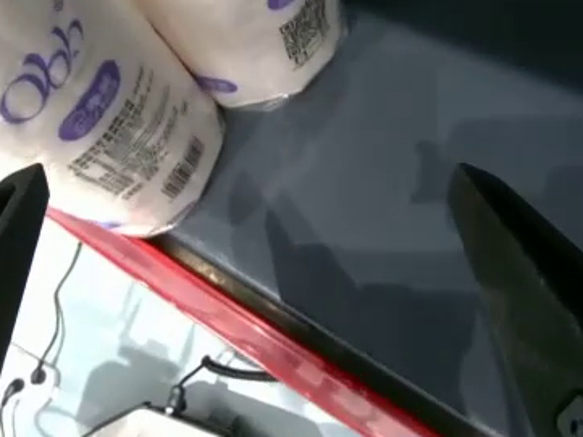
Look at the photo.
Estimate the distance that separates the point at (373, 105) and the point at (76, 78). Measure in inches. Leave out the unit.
6.1
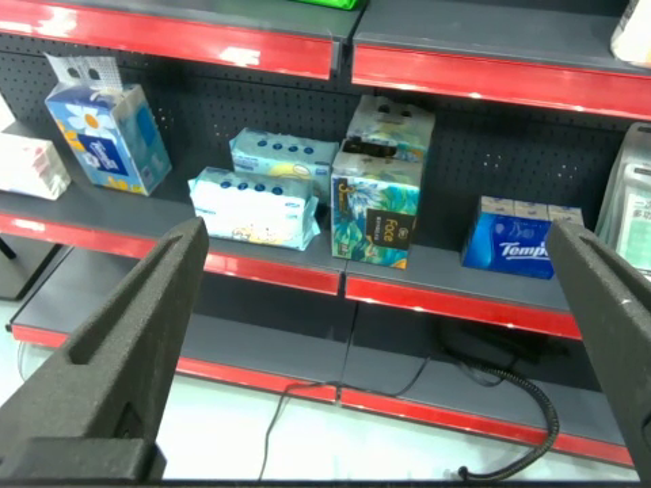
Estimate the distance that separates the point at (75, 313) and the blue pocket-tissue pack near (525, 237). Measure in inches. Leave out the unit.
39.3
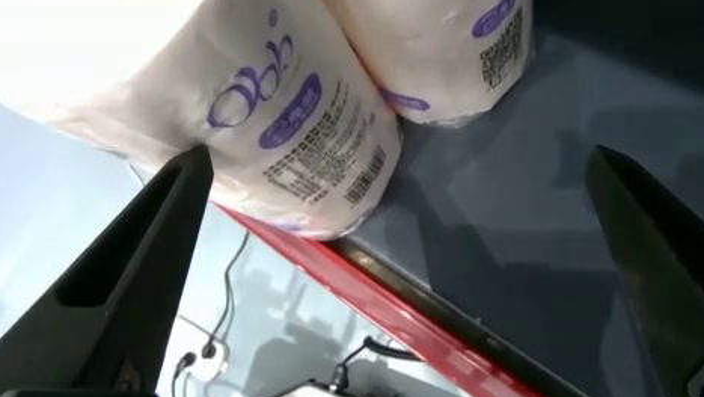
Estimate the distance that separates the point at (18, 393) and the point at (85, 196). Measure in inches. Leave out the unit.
60.5
